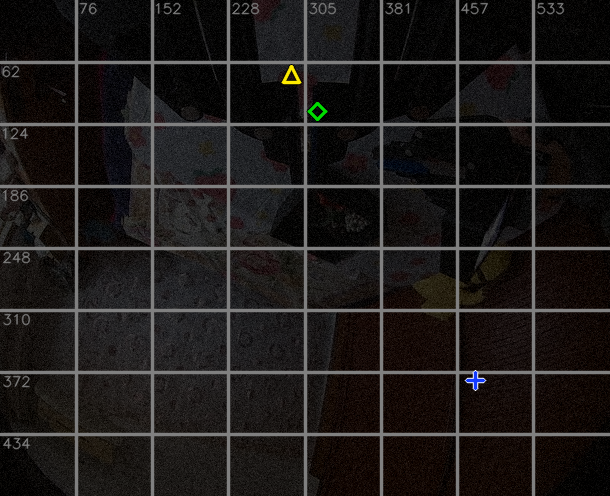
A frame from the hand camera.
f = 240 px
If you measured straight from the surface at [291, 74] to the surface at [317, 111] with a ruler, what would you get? Approx. 18.9 cm
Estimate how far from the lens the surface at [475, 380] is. Approx. 58.4 cm
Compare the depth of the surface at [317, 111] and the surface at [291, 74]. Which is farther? The surface at [291, 74]
